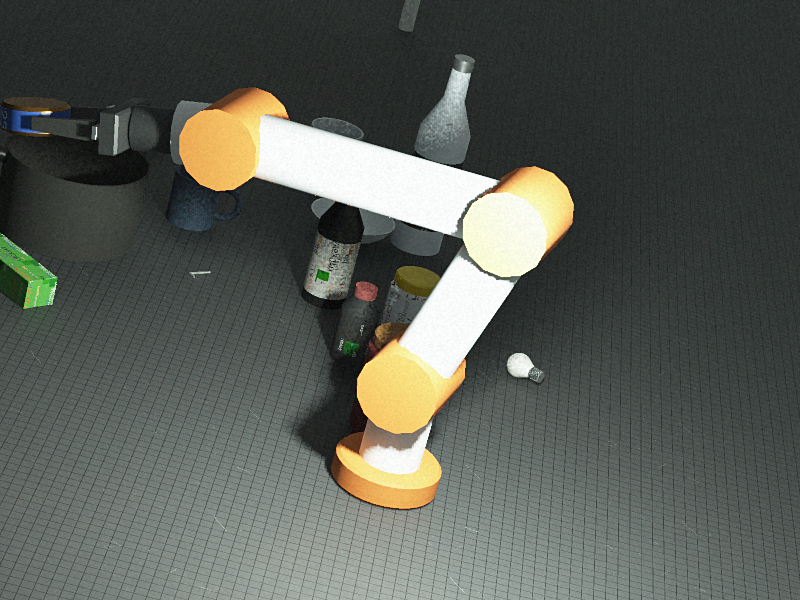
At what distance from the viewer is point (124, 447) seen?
2.911 m

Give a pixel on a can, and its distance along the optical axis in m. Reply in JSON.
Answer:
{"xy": [28, 108], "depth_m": 2.949}

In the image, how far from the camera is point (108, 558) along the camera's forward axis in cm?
268.3

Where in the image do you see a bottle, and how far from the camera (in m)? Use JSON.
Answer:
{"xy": [333, 257], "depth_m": 3.360}

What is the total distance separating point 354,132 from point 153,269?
556 millimetres

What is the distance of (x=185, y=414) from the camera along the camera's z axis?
302.1 centimetres

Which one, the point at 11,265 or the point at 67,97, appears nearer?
the point at 11,265

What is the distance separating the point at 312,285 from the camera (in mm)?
3385

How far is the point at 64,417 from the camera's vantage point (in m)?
2.941

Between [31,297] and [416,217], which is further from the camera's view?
[31,297]

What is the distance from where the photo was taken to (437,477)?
9.718 feet

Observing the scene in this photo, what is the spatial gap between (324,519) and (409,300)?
0.418m

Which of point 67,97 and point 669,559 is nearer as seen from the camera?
point 669,559

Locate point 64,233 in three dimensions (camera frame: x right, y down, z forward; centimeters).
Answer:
(-45.2, -9.0, 331.3)

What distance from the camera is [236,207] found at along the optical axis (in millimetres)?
3527

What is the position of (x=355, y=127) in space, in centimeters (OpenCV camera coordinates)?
(-6.9, -26.7, 380.6)

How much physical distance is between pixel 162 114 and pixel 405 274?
1.430 feet

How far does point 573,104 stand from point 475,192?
1654 mm

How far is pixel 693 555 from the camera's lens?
3.014 meters
